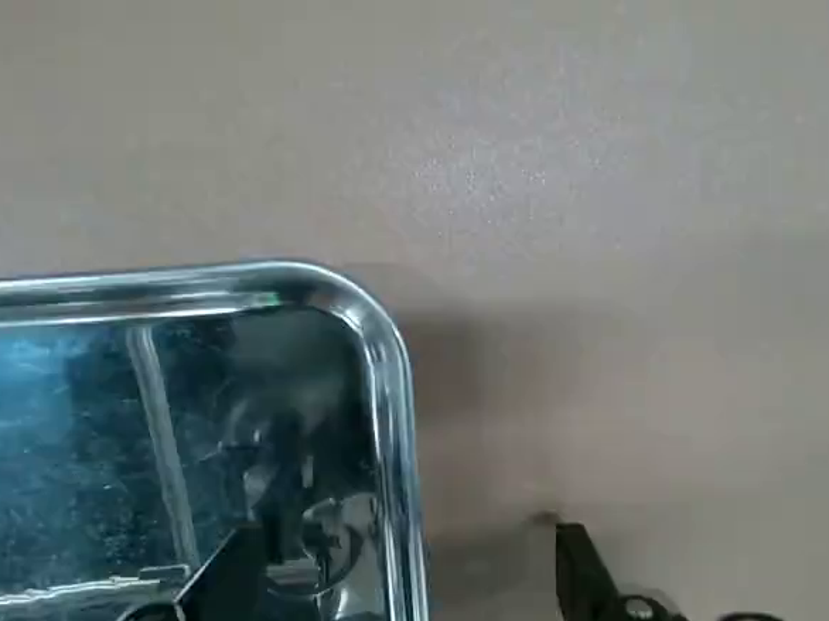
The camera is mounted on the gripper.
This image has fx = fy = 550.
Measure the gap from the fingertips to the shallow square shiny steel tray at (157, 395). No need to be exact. 78 mm
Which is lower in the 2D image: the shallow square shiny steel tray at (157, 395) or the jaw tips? the jaw tips
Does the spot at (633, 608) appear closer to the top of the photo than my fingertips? no
